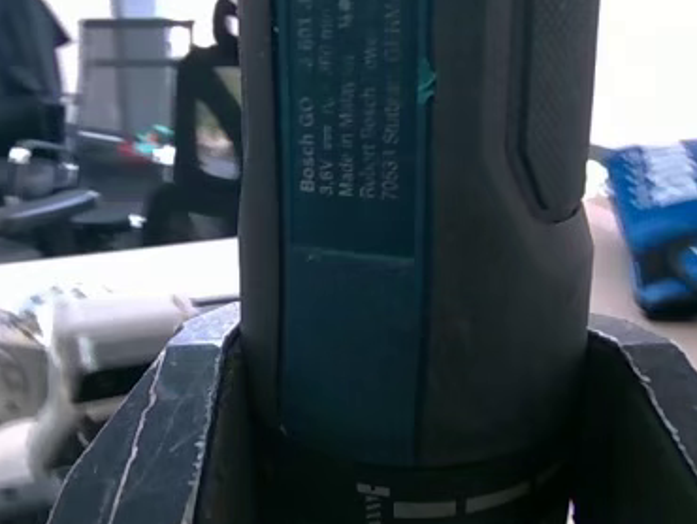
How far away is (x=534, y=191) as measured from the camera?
0.215 ft

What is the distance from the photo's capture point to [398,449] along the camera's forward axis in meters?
0.071

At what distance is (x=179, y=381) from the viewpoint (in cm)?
7.2

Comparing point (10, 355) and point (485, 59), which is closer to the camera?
point (485, 59)

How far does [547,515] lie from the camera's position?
0.079 metres

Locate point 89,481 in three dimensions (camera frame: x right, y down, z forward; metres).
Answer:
(-0.021, 0.018, 0.062)

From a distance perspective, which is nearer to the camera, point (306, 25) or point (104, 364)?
point (306, 25)

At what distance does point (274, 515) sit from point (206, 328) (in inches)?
0.84

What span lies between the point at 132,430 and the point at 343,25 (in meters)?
0.040

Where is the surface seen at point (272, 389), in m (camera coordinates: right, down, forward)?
(-0.008, 0.013, 0.075)

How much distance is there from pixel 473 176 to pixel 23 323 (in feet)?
0.987

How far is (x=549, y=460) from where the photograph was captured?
77 mm

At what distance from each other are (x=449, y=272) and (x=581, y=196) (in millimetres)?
15

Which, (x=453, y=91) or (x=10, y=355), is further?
(x=10, y=355)

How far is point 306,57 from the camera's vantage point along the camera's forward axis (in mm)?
65

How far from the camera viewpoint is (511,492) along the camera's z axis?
75mm

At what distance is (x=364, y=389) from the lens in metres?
0.070

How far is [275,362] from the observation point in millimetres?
74

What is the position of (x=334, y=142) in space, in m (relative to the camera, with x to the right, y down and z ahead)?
(-0.001, -0.010, 0.066)

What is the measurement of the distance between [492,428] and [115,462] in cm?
3.4

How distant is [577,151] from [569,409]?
1.10 inches
